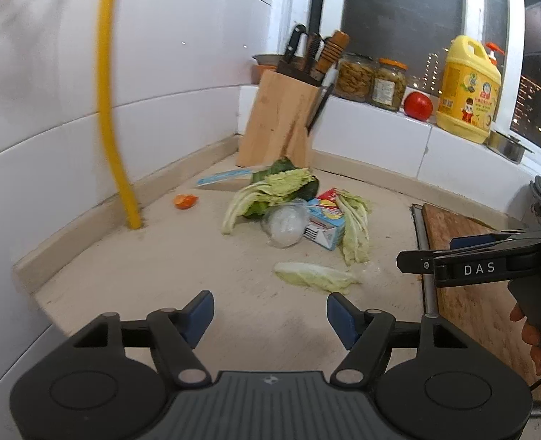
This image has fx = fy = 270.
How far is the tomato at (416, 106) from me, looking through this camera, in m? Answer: It's 0.486m away.
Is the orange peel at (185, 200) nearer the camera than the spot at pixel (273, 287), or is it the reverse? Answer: The nearer one is the spot at pixel (273, 287).
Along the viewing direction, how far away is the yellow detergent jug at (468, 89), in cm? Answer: That's 38.9cm.
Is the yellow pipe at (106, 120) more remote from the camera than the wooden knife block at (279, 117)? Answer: No.
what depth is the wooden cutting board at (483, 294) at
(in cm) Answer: Around 26.5cm.
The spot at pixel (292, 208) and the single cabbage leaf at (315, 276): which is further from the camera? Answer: It would be the spot at pixel (292, 208).
